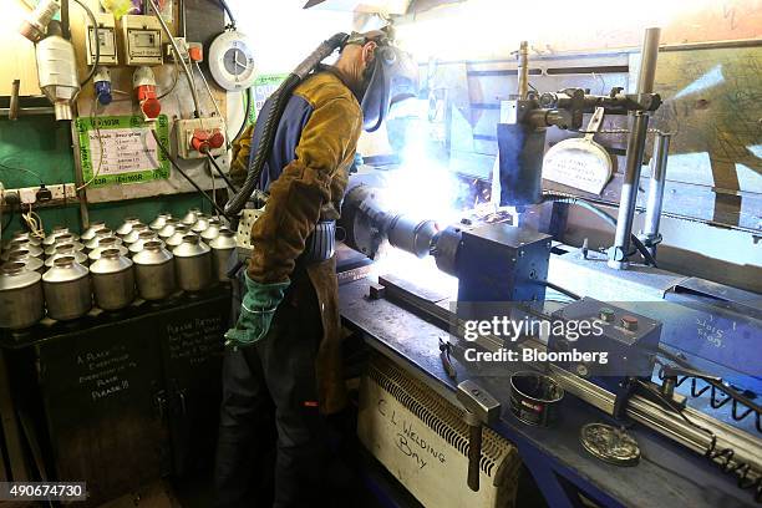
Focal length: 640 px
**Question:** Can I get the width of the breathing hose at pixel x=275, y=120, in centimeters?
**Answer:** 4.1 centimeters.

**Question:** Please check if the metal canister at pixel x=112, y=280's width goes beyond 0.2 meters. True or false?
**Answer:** False.

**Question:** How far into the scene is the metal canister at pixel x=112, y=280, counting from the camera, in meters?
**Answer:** 2.217 meters.

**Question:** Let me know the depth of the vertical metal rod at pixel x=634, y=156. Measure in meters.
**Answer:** 1.869 meters.

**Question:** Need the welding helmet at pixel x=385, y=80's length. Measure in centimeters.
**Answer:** 31.9 centimeters.

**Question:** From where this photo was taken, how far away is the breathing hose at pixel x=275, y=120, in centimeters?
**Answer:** 209.6 centimeters.

